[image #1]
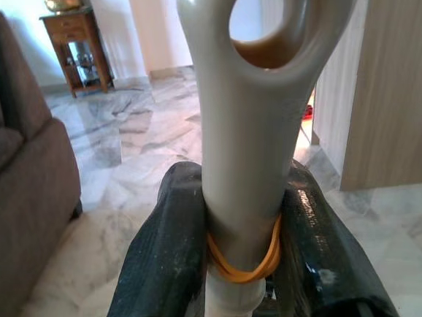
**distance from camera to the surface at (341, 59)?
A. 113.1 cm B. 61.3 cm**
A

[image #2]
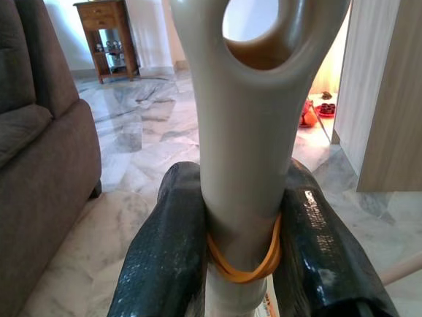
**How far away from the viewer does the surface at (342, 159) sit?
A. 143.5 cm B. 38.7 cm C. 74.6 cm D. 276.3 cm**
A

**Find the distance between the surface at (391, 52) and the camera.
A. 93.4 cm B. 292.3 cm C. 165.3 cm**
A

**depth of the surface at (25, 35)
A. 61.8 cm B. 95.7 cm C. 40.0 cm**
B

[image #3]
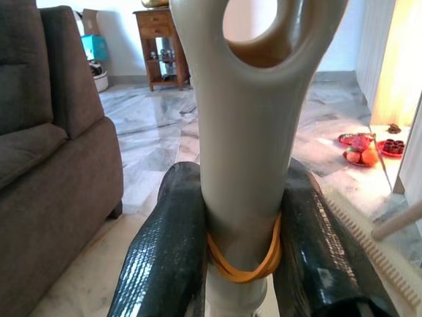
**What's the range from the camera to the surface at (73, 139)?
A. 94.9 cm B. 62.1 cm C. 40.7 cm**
A

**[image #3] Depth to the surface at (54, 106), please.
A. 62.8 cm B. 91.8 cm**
B

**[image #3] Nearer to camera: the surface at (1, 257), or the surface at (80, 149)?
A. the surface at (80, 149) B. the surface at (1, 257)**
B

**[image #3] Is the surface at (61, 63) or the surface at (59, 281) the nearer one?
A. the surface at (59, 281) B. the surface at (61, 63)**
B

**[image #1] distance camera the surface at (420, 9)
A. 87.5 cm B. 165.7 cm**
A

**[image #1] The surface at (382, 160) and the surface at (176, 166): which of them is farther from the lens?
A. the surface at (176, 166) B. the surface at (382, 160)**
B

